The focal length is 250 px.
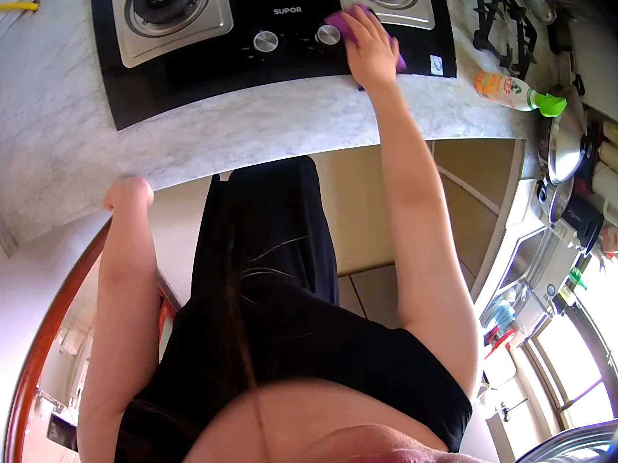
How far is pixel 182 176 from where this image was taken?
0.439 m

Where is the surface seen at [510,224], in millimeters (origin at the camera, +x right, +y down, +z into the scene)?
(774, -36, 731)

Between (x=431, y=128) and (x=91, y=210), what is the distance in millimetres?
810

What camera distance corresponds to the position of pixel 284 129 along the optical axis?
43.7cm

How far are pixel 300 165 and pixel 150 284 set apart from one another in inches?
26.79

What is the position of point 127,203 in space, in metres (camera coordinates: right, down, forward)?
(-0.298, -0.050, 0.337)

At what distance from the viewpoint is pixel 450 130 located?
49.4 cm

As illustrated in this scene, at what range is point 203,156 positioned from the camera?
0.430 meters

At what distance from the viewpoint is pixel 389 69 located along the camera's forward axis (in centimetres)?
33.4

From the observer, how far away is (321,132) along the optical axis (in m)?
0.455

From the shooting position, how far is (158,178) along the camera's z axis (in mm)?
430

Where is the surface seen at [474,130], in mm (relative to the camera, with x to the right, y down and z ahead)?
(432, -259, 508)

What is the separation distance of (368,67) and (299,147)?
0.199 meters

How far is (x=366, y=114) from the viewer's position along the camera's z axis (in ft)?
1.486

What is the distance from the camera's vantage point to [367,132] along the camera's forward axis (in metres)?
0.471
